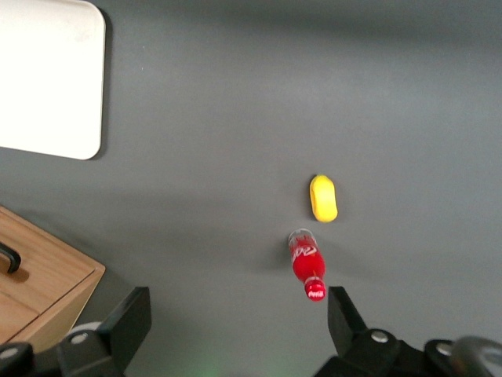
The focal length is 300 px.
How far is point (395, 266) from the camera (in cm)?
60.1
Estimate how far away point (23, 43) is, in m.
0.52
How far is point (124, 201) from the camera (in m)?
0.58
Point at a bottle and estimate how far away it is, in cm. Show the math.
Location: (309, 267)
Edge pixels: (293, 271), (322, 259)
Span in pixels = √((322 - 293)² + (271 - 259)²) = 31 px
Physical span ≈ 5.0 cm
Distance = focal length · physical span / span in pixels = 300 · 5.0 / 31 = 48.4 cm
